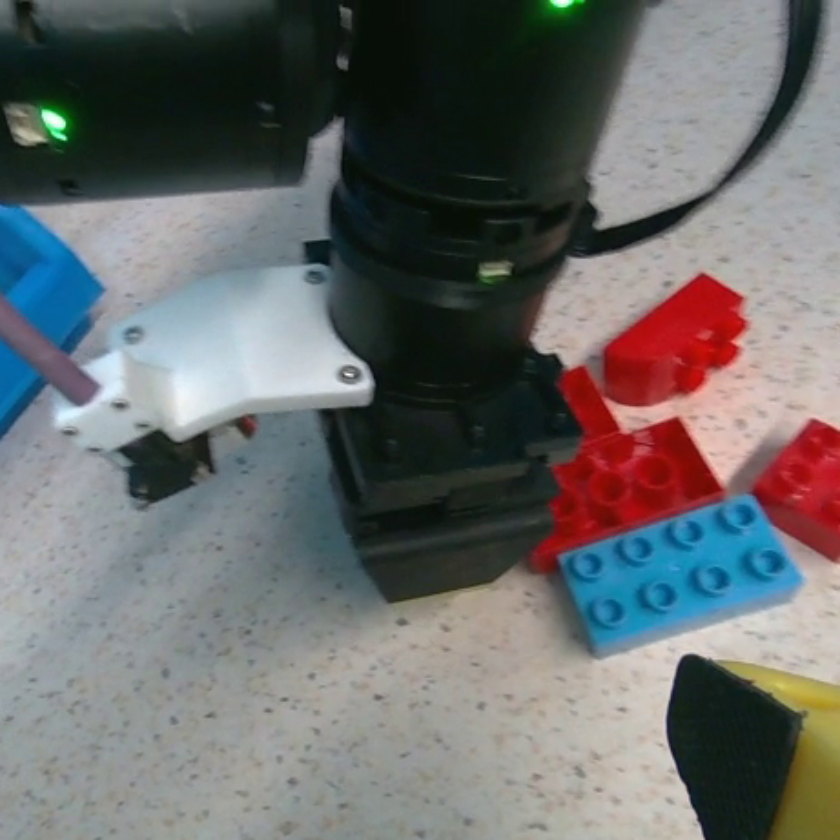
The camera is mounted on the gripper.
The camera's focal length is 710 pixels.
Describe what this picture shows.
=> A black robot arm with a white bracket reaches down to a speckled tabletop beside red and blue toy bricks, with part of a blue object at the left and a yellow and black gripper finger in the lower right corner.
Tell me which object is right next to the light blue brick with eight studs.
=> A red toy brick is right next to the blue brick.
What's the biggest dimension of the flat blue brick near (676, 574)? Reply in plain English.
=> A ruler laid along the flat blue brick near (676, 574) would read about 6.5 centimetres.
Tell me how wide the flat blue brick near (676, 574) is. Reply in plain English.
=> Measured across, the flat blue brick near (676, 574) comes to 3.3 centimetres.
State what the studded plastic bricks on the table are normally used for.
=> They are toy building bricks, normally snapped together to build things in play.
